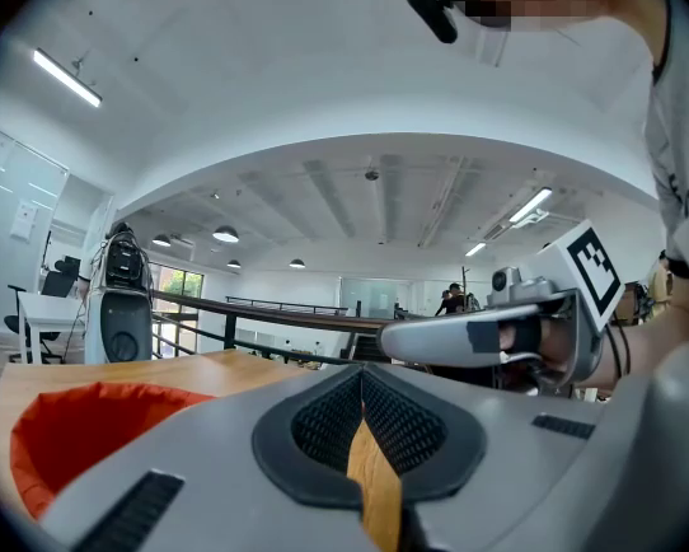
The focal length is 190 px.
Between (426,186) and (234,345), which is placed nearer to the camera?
(234,345)

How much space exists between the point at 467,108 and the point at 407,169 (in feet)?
5.944

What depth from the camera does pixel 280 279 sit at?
245.50 inches

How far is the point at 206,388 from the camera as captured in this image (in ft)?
1.579

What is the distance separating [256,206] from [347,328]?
410.7 cm

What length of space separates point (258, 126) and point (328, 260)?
15.386ft

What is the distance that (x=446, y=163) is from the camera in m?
2.347

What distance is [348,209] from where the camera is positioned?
3975 millimetres

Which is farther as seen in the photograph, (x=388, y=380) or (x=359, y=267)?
(x=359, y=267)

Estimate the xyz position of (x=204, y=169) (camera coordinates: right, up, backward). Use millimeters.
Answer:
(-1312, 965, -1433)

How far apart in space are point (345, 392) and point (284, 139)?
161.2 cm

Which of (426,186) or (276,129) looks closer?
(276,129)

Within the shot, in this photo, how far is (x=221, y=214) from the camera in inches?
167.67

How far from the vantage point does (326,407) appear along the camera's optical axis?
3.03 inches

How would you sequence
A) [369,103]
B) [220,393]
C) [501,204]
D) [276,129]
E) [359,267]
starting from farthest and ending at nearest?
[359,267], [501,204], [276,129], [369,103], [220,393]

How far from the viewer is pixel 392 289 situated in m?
5.818

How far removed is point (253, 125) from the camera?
1.339 meters

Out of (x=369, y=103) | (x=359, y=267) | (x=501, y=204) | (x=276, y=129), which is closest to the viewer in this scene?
(x=369, y=103)

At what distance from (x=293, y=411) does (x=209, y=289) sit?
25.507 feet

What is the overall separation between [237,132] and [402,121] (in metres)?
1.431

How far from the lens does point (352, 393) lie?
0.096 metres

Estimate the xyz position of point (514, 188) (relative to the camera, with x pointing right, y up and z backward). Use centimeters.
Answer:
(293.6, 154.2, -243.0)

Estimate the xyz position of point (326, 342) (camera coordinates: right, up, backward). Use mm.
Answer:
(-574, -2018, -5619)
